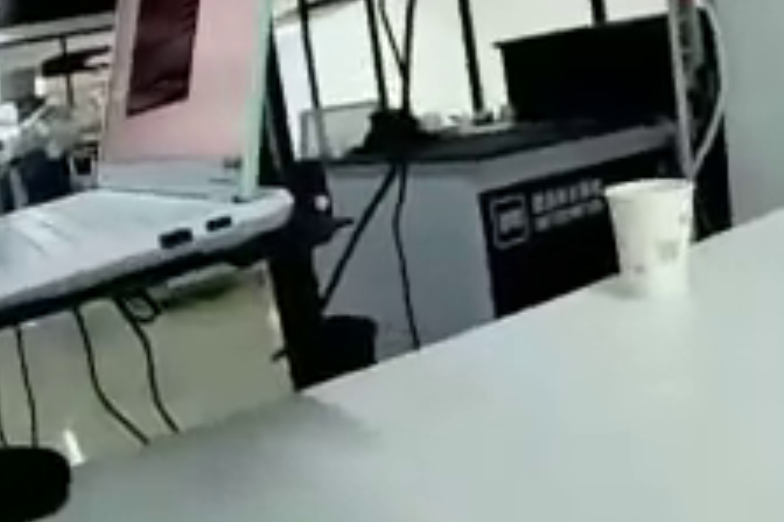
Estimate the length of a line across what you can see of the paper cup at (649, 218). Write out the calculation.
Physical size ≈ 8.1 cm
Edges: (649, 180), (649, 285)
Size in pixels = 285 - 180 = 105 px
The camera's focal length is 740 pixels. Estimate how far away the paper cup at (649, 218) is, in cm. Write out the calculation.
Distance = focal length · physical size / size in pixels = 740 · 8.1 / 105 = 57.1 cm
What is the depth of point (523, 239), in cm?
216.6
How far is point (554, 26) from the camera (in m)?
3.923
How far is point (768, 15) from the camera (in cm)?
221.9
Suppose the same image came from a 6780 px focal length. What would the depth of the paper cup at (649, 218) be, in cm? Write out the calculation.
Distance = focal length · physical size / size in pixels = 6780 · 8.1 / 105 = 523.0 cm
